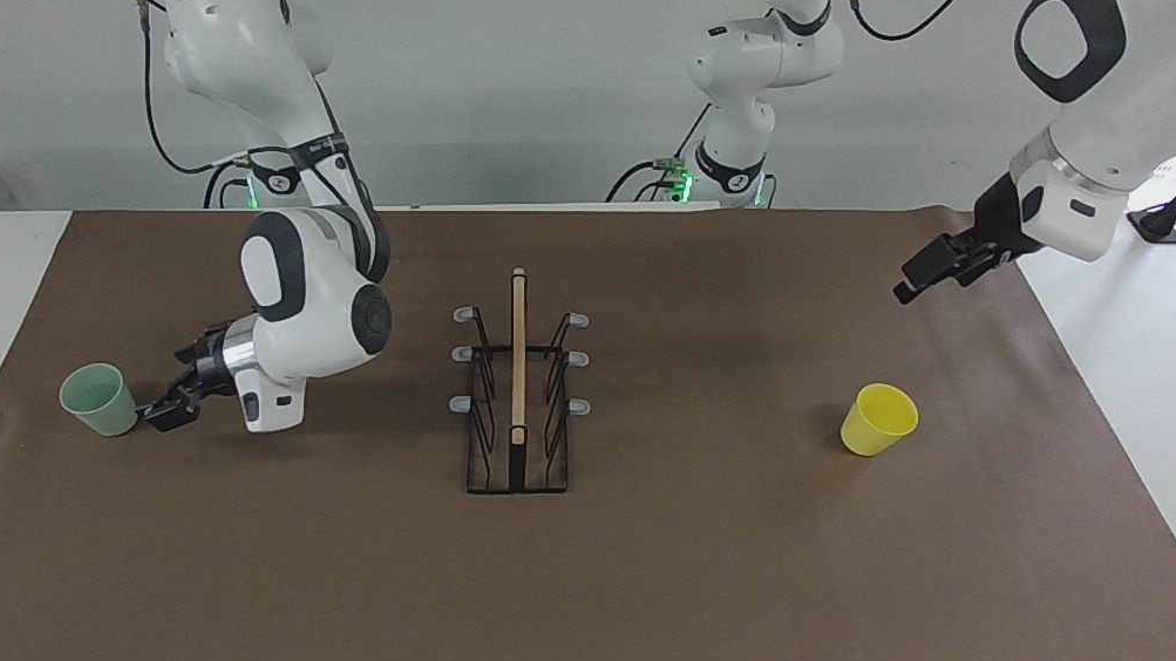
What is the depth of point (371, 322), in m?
0.715
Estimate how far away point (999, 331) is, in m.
1.116
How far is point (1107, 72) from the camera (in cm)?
56.4
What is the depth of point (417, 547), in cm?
89.9
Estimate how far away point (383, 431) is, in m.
0.991
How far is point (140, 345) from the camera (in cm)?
106.7
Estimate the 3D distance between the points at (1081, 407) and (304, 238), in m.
1.098
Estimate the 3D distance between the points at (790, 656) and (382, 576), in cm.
48.7
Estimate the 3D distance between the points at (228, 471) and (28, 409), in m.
0.306
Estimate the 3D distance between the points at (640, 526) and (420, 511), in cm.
28.3
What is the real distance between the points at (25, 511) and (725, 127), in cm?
118.6
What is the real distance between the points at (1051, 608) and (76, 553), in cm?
118.7
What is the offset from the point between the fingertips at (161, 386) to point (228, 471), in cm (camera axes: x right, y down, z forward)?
5.5, 11.7, 6.8
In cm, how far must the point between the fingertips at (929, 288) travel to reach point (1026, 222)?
19.6
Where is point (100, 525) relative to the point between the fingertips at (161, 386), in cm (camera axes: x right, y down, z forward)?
-8.8, 17.7, 2.2
